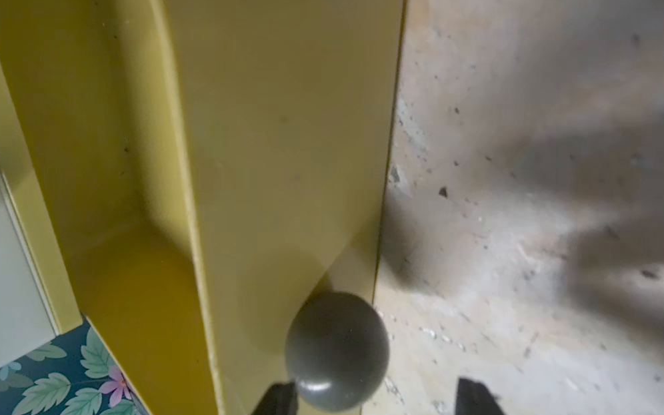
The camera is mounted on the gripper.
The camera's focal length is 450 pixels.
**Question:** Has the surface at 462,200 got more than 6.2cm of space between it and the camera?
**Answer:** Yes

**Question:** Has the surface at 123,108 got more than 54cm of space between it and the camera?
**Answer:** No

**Question:** Has the surface at 443,300 got more than 26cm of space between it and the camera?
**Answer:** No

**Question:** Has the surface at 123,160 got more than 66cm of space between it and the camera?
**Answer:** No

**Question:** Has the surface at 27,233 got more than 10cm of space between it and the camera?
**Answer:** Yes

